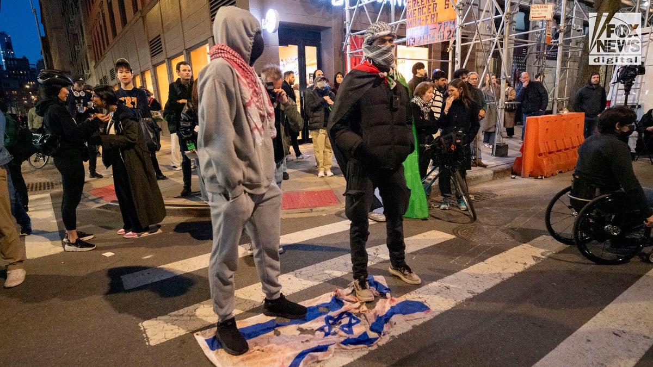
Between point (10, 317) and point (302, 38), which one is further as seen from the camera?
point (302, 38)

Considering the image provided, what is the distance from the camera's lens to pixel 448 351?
2.58 metres

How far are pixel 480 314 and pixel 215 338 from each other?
2.06 metres

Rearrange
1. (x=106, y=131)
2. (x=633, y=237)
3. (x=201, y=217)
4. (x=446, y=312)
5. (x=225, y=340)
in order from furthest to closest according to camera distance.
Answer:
1. (x=201, y=217)
2. (x=106, y=131)
3. (x=633, y=237)
4. (x=446, y=312)
5. (x=225, y=340)

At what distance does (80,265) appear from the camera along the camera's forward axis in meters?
4.27

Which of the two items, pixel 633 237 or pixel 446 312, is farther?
pixel 633 237

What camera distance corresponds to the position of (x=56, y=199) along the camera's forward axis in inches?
304

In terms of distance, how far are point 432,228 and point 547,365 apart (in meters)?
2.77

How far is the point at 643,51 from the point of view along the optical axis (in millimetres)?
9875

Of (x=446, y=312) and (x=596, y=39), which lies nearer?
(x=446, y=312)

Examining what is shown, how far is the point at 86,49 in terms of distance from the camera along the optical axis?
4047cm

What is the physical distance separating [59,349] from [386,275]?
275 centimetres

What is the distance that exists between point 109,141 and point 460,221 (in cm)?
476

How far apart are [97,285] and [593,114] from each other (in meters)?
11.3

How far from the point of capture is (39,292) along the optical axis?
3637 millimetres

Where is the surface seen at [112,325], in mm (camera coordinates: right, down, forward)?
(-1721, 1144, 3014)

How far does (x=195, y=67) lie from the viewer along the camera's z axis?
14.0 meters

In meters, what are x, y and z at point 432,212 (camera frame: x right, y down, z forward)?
(1.65, 0.45, 5.82)

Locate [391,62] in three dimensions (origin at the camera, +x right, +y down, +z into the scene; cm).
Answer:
(55, -102, 314)

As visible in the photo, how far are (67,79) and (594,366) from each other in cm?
582

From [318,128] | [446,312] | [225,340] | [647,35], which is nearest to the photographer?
[225,340]

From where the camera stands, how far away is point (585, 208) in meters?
3.83

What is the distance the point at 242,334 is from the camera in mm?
2779
